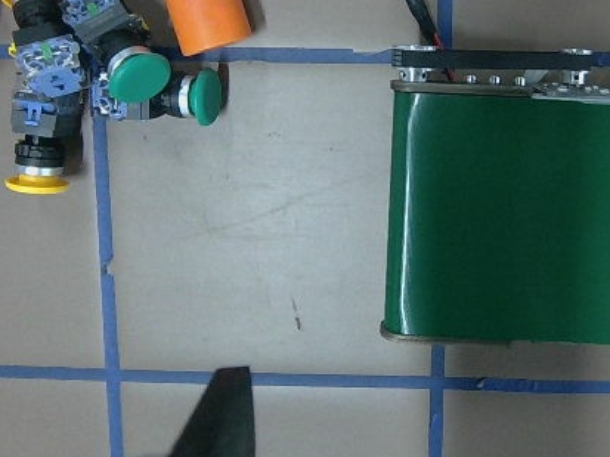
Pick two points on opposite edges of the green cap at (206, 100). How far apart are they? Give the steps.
Actual size ≈ 3.7 cm
Edge pixels: (206, 70), (206, 124)
Apparent size = 124 - 70 = 54 px
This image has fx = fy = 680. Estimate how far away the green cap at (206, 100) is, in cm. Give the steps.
Distance from the camera = focal length * actual size / apparent size = 680 * 3.7 / 54 = 46.6 cm
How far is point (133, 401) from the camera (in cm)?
51.5
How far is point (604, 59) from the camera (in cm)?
46.4
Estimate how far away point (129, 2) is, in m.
0.469
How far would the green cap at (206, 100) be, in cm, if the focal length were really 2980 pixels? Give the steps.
Distance from the camera = focal length * actual size / apparent size = 2980 * 3.7 / 54 = 204.2 cm
